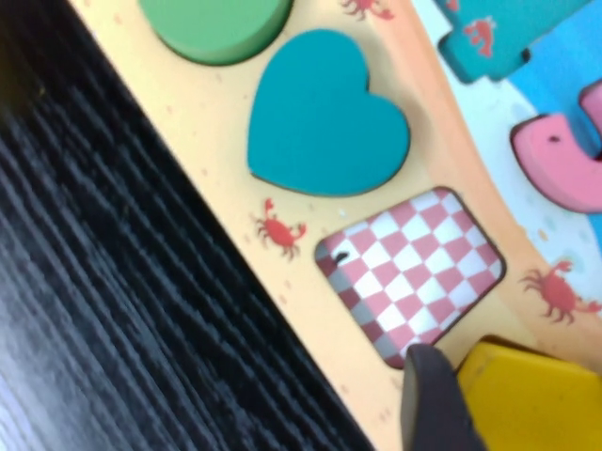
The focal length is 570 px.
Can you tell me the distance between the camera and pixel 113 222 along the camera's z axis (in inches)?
5.39

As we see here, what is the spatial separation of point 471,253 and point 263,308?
5.0 centimetres

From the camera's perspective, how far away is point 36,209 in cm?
13.8

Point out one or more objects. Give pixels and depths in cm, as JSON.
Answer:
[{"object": "sandy strip", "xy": [227, 160], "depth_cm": 13.4}, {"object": "teal heart", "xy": [324, 113], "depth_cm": 12.8}, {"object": "checkered hollow", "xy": [409, 272], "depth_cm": 13.1}]

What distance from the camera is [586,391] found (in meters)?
0.120

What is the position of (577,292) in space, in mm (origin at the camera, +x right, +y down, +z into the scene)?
(63, 13, 128)

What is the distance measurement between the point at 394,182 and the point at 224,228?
4.1 cm

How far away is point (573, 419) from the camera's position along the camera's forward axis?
11.9cm

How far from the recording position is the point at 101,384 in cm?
13.6

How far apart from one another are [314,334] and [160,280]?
0.127 ft

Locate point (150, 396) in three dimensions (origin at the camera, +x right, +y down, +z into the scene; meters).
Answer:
(-0.034, 0.039, 0.135)

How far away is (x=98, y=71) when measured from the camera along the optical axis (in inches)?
5.46

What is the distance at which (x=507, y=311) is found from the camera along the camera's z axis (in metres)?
0.129

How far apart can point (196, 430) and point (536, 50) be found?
11.8cm

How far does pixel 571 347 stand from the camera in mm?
127
